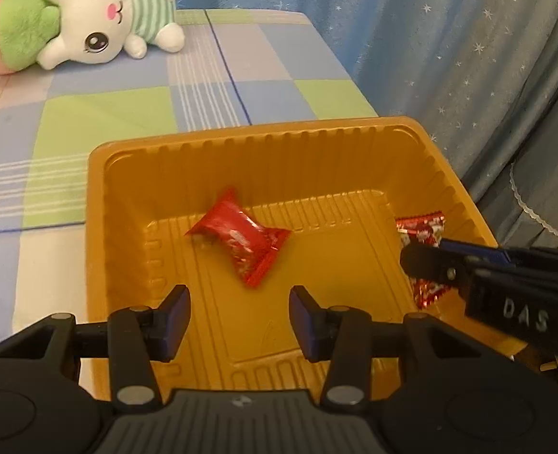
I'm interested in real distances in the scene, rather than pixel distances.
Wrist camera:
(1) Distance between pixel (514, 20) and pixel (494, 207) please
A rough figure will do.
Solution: 26 inches
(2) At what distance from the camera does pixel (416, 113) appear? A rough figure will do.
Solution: 42 inches
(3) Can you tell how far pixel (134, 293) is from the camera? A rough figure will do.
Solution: 8 inches
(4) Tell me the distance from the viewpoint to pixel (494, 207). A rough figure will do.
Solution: 45 inches
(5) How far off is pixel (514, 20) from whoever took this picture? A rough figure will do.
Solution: 29 inches
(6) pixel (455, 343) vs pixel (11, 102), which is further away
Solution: pixel (11, 102)
